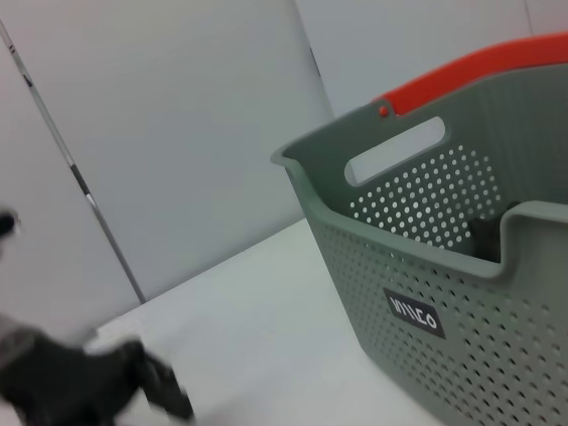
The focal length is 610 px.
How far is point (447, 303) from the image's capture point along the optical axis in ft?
1.085

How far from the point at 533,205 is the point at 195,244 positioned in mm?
703

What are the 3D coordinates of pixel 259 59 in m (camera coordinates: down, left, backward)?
(-0.220, 0.035, -0.874)

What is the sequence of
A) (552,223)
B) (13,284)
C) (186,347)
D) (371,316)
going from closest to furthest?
(552,223) < (371,316) < (186,347) < (13,284)

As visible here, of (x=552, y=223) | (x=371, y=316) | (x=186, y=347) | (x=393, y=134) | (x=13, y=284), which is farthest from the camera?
(x=13, y=284)

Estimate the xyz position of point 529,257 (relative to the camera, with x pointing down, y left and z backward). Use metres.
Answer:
(0.018, -0.100, -0.251)

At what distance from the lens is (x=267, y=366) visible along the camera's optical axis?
1.931ft

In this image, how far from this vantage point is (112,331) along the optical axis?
32.03 inches

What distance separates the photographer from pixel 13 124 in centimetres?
78.1

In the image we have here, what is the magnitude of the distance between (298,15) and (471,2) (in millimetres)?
345

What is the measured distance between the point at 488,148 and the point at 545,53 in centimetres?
10.1

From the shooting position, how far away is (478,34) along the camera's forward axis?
598mm

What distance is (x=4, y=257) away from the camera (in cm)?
81.2

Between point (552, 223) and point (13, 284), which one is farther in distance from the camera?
point (13, 284)

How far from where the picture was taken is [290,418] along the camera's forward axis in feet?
1.659

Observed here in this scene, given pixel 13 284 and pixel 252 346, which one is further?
pixel 13 284

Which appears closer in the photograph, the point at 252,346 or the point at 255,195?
the point at 252,346

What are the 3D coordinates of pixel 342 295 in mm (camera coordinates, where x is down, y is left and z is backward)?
(67, -48, -497)

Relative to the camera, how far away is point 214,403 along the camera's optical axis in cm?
56.9

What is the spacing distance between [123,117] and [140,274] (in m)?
0.225

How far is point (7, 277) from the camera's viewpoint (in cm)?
81.9

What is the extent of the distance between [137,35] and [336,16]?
0.866 ft

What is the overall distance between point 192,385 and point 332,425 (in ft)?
0.607
